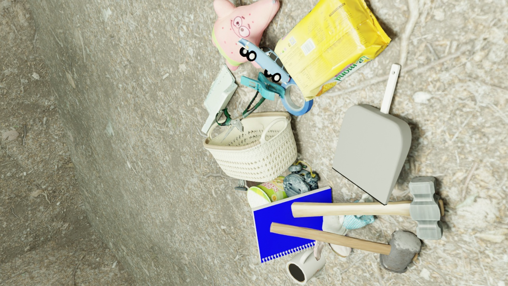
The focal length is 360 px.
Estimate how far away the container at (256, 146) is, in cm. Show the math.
Edges: (203, 144), (296, 145)
Physical size parallel to the image plane ≈ 24.7 cm
Size in pixels = √((296 − 203)² + (145 − 144)²) = 93 px
Depth = focal length × physical size ÷ size in pixels = 360 × 24.7 ÷ 93 = 95.6 cm
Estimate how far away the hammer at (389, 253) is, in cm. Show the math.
Edges: (270, 231), (420, 240)
Physical size parallel to the image plane ≈ 33.6 cm
Size in pixels = √((420 − 270)² + (240 − 231)²) = 150 px
Depth = focal length × physical size ÷ size in pixels = 360 × 33.6 ÷ 150 = 80.6 cm
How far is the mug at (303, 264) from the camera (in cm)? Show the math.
Edges: (294, 281), (322, 255)
Physical size parallel to the image plane ≈ 11.0 cm
Size in pixels = √((322 − 294)² + (281 − 255)²) = 38 px
Depth = focal length × physical size ÷ size in pixels = 360 × 11.0 ÷ 38 = 104.2 cm
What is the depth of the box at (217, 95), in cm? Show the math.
Edges: (233, 75), (201, 129)
Physical size parallel to the image plane ≈ 18.8 cm
Size in pixels = √((233 − 201)² + (129 − 75)²) = 63 px
Depth = focal length × physical size ÷ size in pixels = 360 × 18.8 ÷ 63 = 107.4 cm
